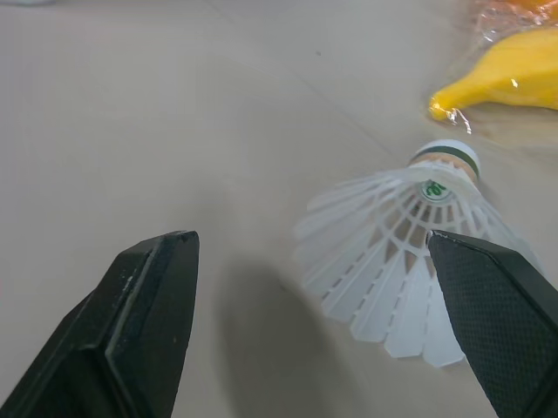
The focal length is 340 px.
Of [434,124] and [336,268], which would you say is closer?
[336,268]

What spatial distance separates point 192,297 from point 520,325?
0.238 feet

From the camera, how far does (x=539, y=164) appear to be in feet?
0.576

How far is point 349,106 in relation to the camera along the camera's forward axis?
18.4 cm

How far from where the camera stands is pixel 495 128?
0.185 m

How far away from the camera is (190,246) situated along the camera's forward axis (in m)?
0.091

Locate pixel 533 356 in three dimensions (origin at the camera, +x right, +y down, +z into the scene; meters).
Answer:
(0.045, 0.026, 0.060)

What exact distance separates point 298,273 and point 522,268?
2.77 inches

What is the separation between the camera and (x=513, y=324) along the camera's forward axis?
65mm

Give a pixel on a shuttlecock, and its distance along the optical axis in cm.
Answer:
(411, 252), 13.1 cm

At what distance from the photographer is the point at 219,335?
0.106 meters

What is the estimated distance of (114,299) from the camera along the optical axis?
0.061 meters

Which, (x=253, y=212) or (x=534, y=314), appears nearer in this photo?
(x=534, y=314)

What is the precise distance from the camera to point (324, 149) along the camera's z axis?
163 millimetres

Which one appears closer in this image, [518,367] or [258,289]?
[518,367]

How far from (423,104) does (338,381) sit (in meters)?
0.158

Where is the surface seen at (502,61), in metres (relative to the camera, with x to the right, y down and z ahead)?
(0.119, -0.081, 0.179)

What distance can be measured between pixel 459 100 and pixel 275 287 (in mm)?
143
